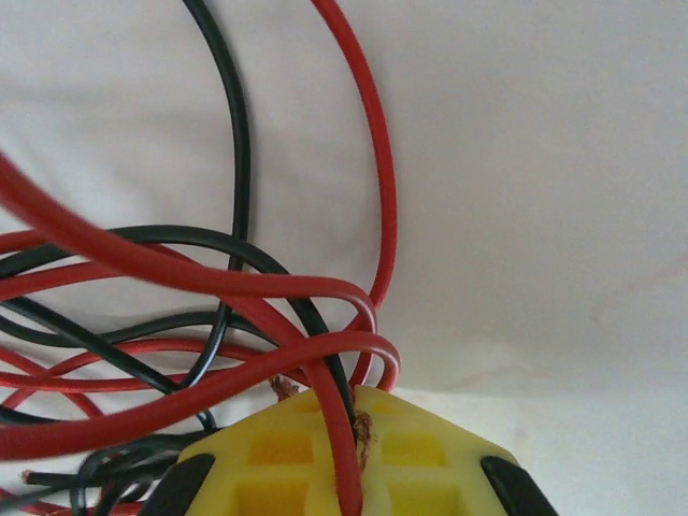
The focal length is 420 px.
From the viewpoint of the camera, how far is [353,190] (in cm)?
8.7

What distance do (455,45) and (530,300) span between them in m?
0.05

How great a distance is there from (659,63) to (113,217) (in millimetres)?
113

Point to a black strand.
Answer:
(239, 161)

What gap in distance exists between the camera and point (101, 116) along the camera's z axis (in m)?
0.09

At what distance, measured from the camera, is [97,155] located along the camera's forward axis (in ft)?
0.31

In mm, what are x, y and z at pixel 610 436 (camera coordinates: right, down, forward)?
(62, 42, 97)

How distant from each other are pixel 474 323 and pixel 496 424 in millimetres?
28

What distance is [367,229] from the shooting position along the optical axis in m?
0.09

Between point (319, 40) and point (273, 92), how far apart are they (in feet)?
0.04

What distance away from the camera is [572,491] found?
0.341 feet

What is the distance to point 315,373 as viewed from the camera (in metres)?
0.06

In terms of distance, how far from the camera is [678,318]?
85 millimetres

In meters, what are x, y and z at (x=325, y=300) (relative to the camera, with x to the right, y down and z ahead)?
(-0.004, 0.010, 0.098)

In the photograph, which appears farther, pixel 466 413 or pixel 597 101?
pixel 466 413

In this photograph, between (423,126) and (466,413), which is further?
(466,413)

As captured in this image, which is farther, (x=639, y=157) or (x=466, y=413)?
(x=466, y=413)

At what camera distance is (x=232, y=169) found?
90 mm
